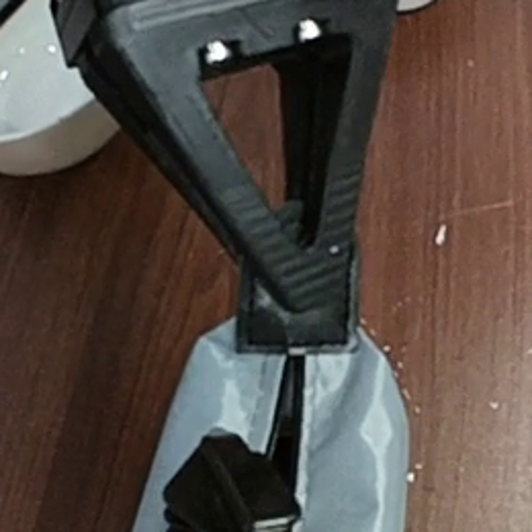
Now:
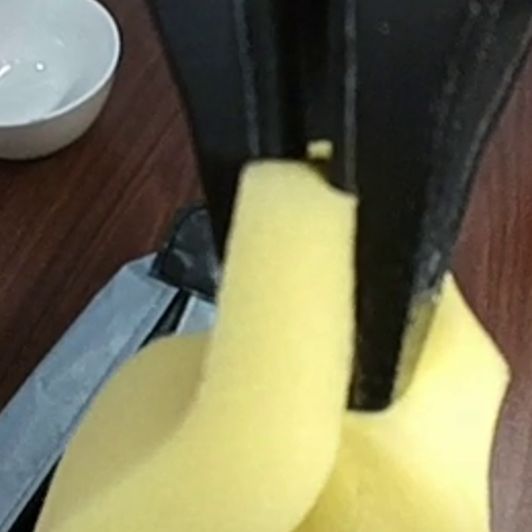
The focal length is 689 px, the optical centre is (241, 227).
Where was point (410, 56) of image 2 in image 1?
moved
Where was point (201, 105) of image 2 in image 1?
moved
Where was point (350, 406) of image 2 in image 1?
moved
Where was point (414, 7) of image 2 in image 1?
moved
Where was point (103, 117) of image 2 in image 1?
hidden
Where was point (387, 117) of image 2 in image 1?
moved
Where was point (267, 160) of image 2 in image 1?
moved
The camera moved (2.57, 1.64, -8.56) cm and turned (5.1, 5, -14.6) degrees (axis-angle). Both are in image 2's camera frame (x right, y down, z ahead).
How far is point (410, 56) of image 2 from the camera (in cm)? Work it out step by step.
Same point in image 1: it moved, so can't triangulate
Estimated depth ~ 5.6 cm
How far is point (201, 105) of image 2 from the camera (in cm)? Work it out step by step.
Same point in image 1: it moved, so can't triangulate
Estimated depth ~ 6.7 cm
